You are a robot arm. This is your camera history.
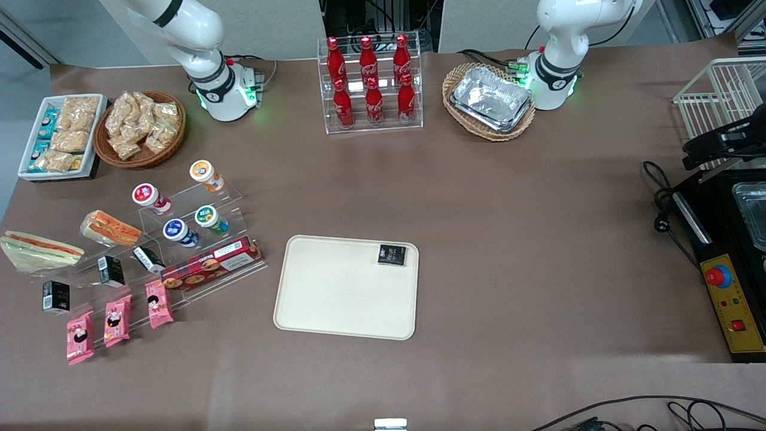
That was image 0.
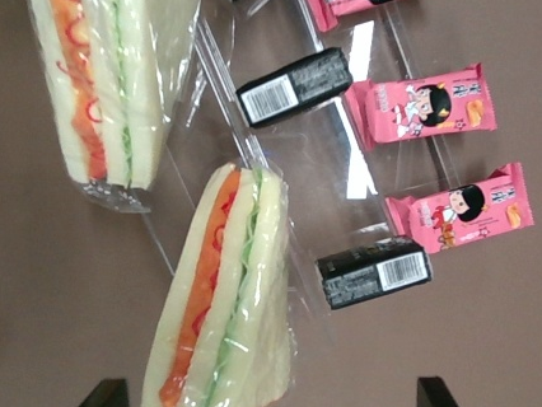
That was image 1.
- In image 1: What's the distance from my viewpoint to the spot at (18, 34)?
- roughly 44.1 cm
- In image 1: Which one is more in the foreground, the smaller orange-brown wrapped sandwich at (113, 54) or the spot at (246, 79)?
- the smaller orange-brown wrapped sandwich at (113, 54)
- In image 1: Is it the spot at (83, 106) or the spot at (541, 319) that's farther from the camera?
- the spot at (541, 319)
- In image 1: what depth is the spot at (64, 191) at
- roughly 45.7 cm
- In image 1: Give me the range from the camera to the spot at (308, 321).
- roughly 47.4 cm
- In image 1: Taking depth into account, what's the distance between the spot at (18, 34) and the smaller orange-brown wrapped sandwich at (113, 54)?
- roughly 27.4 cm
